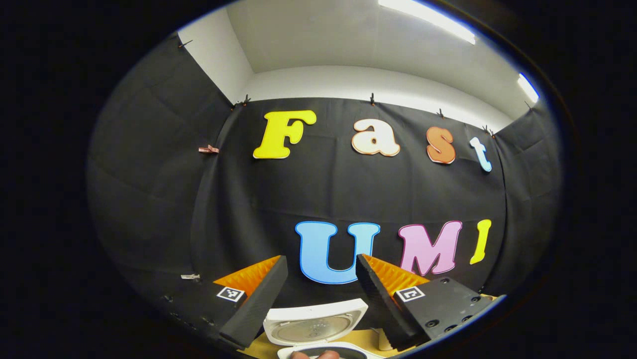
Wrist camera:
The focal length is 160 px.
How far does the camera sit from the spot at pixel (402, 74)?
I'd say 90.0 centimeters.

How far does the camera sit from the spot at pixel (430, 263)?
I'd say 46.7 centimeters.

How far does the camera sit from the spot at pixel (231, 77)?
I'd say 80.5 centimeters.

How far does the camera sit from the spot at pixel (405, 71)?
I'd say 90.3 centimeters.

